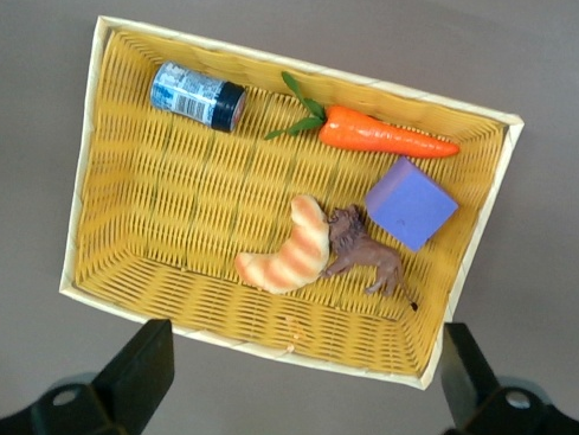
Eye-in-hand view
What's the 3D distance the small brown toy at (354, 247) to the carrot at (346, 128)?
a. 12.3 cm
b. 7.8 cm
a
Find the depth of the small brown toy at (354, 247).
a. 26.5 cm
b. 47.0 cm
b
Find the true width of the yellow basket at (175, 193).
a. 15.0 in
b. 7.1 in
a
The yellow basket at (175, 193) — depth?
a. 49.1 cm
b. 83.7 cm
a
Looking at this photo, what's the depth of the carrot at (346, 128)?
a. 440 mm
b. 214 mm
a
